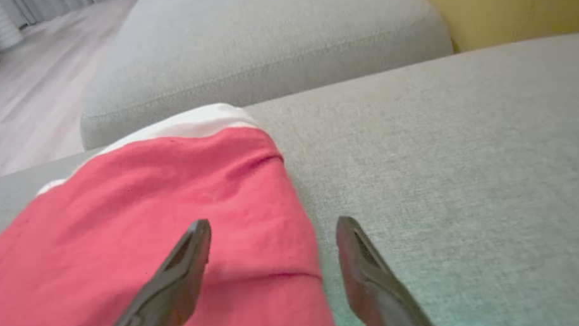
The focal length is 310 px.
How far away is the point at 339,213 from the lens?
155 millimetres

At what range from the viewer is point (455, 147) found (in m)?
0.18

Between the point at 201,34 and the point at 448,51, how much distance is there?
35.0 centimetres

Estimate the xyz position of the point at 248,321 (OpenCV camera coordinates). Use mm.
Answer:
(-13, 52, 96)

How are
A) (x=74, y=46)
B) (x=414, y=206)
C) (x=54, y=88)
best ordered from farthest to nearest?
(x=74, y=46) → (x=54, y=88) → (x=414, y=206)

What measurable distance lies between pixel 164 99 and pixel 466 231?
1.290ft

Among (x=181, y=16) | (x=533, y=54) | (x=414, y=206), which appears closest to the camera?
(x=414, y=206)

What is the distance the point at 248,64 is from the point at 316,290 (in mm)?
371

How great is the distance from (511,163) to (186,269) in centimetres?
16.5

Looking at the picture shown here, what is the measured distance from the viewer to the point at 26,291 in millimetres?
111

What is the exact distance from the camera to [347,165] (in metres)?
0.18

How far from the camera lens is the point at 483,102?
214mm

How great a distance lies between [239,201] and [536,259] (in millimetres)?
122

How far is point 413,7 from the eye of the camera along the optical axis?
18.14 inches

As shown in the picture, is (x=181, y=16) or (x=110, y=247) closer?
(x=110, y=247)

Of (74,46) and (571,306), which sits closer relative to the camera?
(571,306)

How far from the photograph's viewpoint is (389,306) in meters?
0.07

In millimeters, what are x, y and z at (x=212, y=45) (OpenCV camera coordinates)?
(-109, -163, 451)

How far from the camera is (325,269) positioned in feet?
0.43

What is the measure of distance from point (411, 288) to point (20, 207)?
27.0 cm

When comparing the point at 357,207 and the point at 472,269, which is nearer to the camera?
the point at 472,269

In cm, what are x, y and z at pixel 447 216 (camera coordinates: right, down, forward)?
(7.2, 2.5, 14.4)

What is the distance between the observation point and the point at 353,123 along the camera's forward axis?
0.718 ft
